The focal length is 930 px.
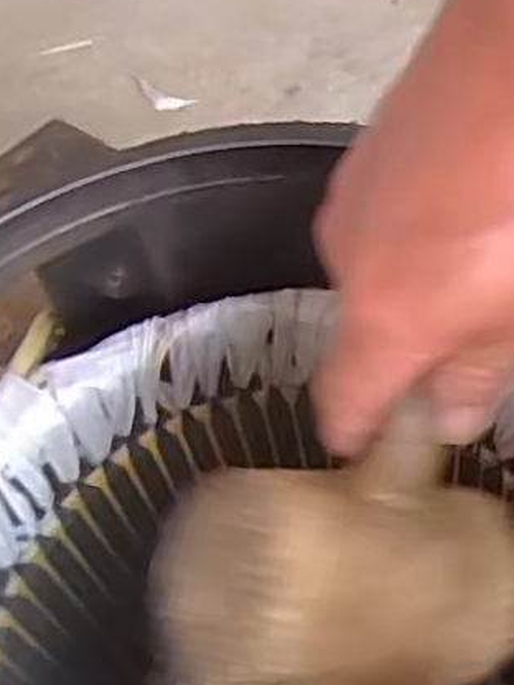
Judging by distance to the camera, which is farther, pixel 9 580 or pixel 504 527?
pixel 9 580

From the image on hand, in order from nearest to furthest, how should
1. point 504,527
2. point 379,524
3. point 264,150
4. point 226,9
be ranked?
point 379,524 < point 504,527 < point 264,150 < point 226,9

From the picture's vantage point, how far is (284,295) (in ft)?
1.39

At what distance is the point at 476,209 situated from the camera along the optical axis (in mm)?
213

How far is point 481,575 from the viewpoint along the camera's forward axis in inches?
11.66

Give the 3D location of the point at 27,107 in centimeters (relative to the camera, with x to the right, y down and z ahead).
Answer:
(-26.1, -26.8, 106.3)

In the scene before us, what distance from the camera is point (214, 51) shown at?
1.07 meters

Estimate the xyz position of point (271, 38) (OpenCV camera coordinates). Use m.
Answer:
(0.016, -0.357, 1.072)

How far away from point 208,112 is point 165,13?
0.616ft

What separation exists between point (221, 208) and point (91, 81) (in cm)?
72.8

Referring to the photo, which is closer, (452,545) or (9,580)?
(452,545)

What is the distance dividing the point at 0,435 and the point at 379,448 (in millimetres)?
188

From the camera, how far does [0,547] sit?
1.347 ft

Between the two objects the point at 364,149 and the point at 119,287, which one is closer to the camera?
the point at 364,149

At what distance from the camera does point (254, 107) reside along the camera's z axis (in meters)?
1.00

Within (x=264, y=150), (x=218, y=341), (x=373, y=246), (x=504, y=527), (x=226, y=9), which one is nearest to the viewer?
(x=373, y=246)

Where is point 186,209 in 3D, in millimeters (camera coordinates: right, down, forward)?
(-30, -57, 401)

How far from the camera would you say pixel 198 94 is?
3.334ft

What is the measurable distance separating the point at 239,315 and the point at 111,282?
70 mm

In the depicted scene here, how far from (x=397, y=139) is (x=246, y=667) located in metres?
0.14

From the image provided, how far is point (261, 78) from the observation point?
1.03 metres

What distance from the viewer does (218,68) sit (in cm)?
105.3

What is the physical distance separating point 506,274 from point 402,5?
96.1 centimetres
